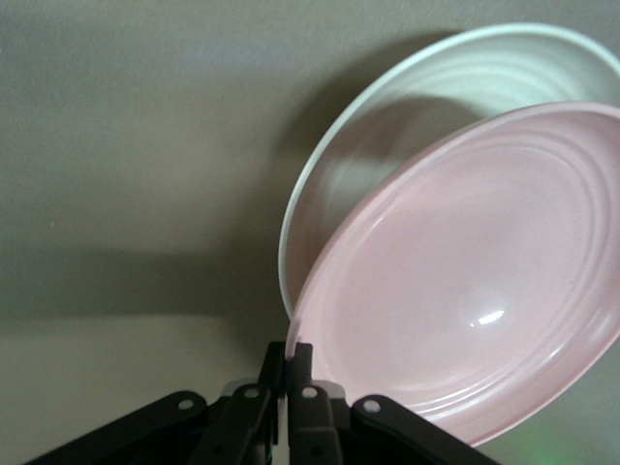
what is distance of point <341, 333> to the camera

Measured from the camera, point <341, 333> is 17.5 centimetres away.

depth from camera for the pink plate at <464, 282>
If it isn't there, say 'absent'.

The distance from the camera to the pink plate at <464, 282> is 18.2 centimetres.

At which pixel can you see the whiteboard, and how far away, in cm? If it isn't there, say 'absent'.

absent

I want to know how far point <19, 51> is from the camera.

The photo places point <19, 51> at a depth of 13.7 centimetres.

